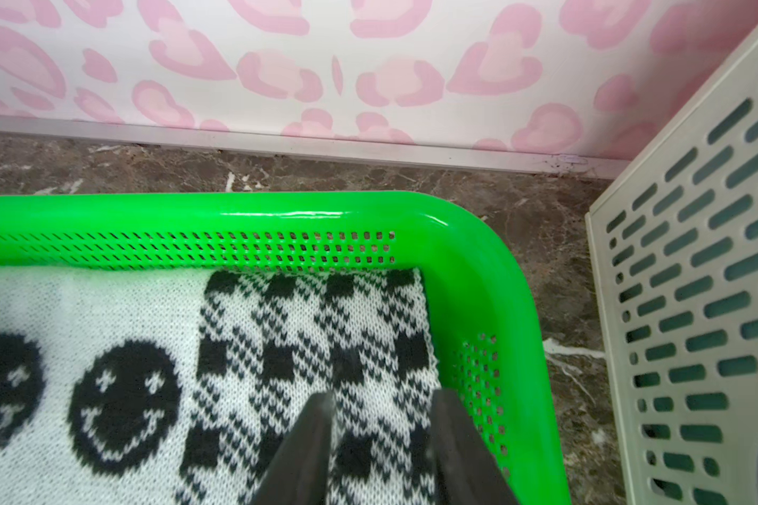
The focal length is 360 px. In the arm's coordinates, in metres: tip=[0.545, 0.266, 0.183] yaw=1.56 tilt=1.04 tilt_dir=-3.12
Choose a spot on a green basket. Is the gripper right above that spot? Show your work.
Green basket: pixel (364, 230)
Spot straight below the gripper: (390, 433)
Gap right in the picture ≈ -0.013 m
Gap up in the picture ≈ 0.092 m
Picture right, in the arm's axes = (cos(yaw), sin(yaw)) = (cos(1.56), sin(1.56)) = (0.011, 1.000)
Picture up, in the arm's axes = (-sin(yaw), cos(yaw)) = (-1.000, 0.011)
Move = gap right × picture right + gap up × picture up = -0.013 × (0.011, 1.000) + 0.092 × (-1.000, 0.011) = (-0.092, -0.012) m
Target = tip + move = (0.545, 0.266) + (-0.092, -0.012) = (0.453, 0.254) m
Distance to move = √((-0.092)² + (-0.012)²) = 0.093 m
Lined up (within 0.02 m)? 0.093 ≥ 0.02, so no
